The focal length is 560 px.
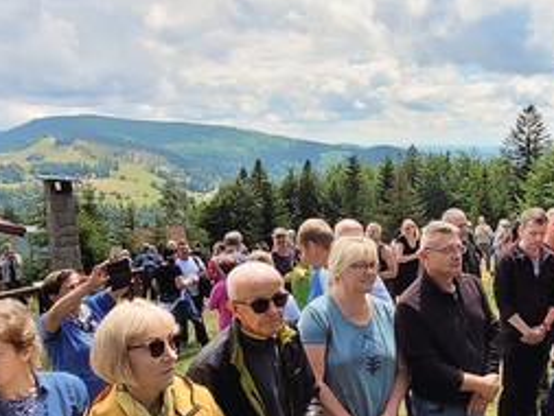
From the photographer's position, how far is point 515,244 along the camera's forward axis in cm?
505

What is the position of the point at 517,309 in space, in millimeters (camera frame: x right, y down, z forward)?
(2215, 938, 4779)

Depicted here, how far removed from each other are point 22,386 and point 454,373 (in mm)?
2227

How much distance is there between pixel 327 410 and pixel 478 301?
1200 millimetres

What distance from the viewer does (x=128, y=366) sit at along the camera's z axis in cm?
235

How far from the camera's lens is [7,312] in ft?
10.2

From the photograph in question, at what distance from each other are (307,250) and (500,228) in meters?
7.90

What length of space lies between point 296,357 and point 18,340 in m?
1.29

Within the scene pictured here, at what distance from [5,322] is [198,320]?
9131 mm

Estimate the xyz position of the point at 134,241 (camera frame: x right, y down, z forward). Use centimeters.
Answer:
(-1374, 385, 6579)

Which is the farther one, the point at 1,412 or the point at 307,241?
the point at 307,241

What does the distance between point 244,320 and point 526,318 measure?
3119 mm

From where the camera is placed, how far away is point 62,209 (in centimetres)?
953

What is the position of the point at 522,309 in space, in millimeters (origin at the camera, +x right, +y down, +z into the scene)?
(2256, 938, 4772)

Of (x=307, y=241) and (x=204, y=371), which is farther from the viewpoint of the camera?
(x=307, y=241)

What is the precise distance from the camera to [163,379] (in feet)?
7.79

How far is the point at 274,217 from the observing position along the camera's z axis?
67368 millimetres

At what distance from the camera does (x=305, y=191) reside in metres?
75.3

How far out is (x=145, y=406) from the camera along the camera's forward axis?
7.87 ft

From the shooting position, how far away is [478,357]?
337 cm
